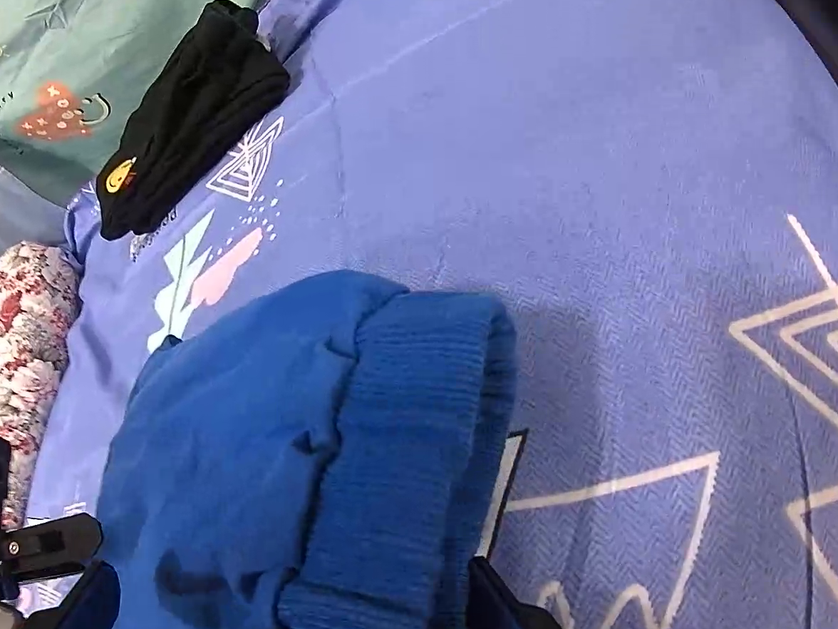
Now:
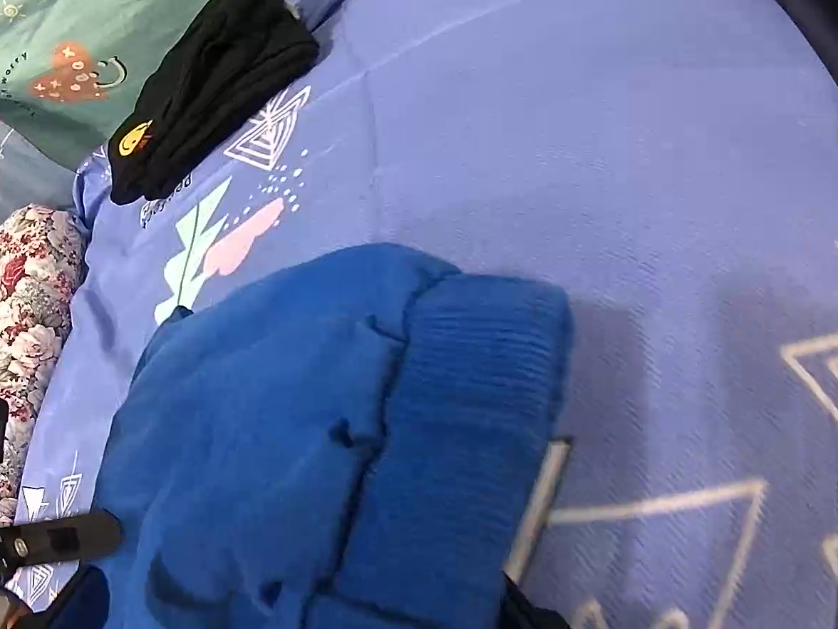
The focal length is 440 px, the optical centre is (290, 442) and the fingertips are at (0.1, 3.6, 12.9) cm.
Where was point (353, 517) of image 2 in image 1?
[314, 514]
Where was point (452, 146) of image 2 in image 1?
[413, 168]
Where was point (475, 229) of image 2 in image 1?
[434, 245]
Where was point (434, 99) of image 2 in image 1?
[396, 123]
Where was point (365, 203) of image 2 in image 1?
[336, 228]
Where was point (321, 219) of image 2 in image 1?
[296, 246]
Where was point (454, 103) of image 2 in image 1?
[415, 125]
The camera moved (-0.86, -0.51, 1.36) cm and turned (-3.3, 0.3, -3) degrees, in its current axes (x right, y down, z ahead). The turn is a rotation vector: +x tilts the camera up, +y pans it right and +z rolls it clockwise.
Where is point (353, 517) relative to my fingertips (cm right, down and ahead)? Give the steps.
In image 1: (314, 514)
Lens distortion: small
Corrected for the turn = (314, 514) rotated by (3.3, -0.3, 3) degrees = (308, 489)
Disparity in x = 308 - 353 = -45 px
Pixels from centre = 308 - 290 = 18 px
Depth = (focal length * move right - pixels from centre * move ahead) / disparity = (440 * (-0.86) - 18 * 1.36) / (-45) = (-378.4 - 24.48) / (-45) = -402.88 / (-45) = 9.0 cm
Right of the camera = (x - centre x) * depth / focal length = (353 - 290) * 9.0 / 440 = 1.3 cm
Down from the camera = (y - centre y) * depth / focal length = (517 - 442) * 9.0 / 440 = 1.5 cm
From the fingertips = (right, down, depth) - fingertips = (1.3, 1.5, 9.0) - (0.1, 3.6, 12.9) = (1.2, -2.1, -3.9) cm
Would closing now pinch that exact spot? no
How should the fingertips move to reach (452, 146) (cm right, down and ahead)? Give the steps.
In image 1: (413, 168)
Lens distortion: too large to triangulate
Depth by eye: about 16.5 cm
Right of the camera: about 7.7 cm
Down from the camera: about -14.2 cm
From the fingertips = (right, down, depth) - fingertips = (7.7, -14.2, 16.5) - (0.1, 3.6, 12.9) = (7.6, -17.8, 3.6) cm
Would closing now pinch that exact spot? no
